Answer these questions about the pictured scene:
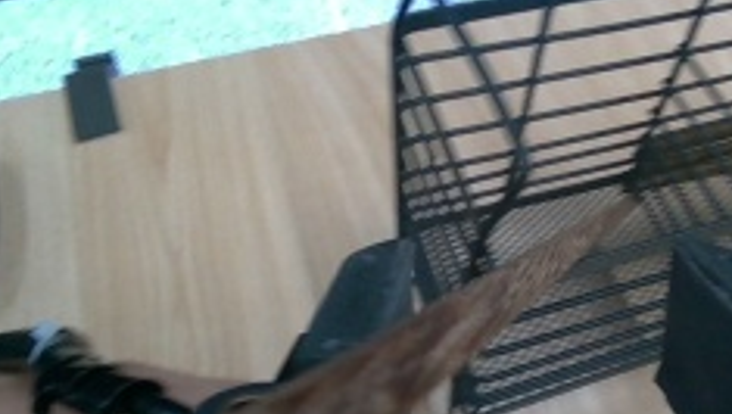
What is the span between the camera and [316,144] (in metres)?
0.331

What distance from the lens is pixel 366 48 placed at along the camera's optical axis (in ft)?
1.214

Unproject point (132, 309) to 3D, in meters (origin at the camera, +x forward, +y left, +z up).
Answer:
(0.284, 0.091, -0.041)

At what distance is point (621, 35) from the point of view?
1.192ft

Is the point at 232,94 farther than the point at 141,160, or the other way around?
the point at 232,94

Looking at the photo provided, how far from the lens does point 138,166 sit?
32.8 centimetres

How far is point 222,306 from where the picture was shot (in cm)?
28.1

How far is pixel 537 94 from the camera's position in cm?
33.9

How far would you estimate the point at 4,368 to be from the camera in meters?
0.193

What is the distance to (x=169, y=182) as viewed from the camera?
32.1 cm

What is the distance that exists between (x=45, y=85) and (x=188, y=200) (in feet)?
3.698

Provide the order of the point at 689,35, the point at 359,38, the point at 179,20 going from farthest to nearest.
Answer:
the point at 179,20
the point at 359,38
the point at 689,35

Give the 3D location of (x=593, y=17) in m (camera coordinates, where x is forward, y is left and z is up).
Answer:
(0.375, -0.129, 0.108)

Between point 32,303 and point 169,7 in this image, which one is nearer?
point 32,303

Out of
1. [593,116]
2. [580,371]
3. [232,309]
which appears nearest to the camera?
[580,371]

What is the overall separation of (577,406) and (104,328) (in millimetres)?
186

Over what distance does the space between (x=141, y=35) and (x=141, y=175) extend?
1.130m

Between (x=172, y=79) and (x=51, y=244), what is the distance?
10.4 centimetres

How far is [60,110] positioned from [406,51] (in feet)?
0.747

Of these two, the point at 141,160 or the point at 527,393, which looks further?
the point at 141,160

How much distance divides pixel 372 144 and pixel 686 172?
14.5 cm

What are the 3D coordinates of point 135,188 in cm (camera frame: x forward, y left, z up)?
(32.0, 9.9, 0.7)

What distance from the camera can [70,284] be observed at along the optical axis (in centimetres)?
29.2
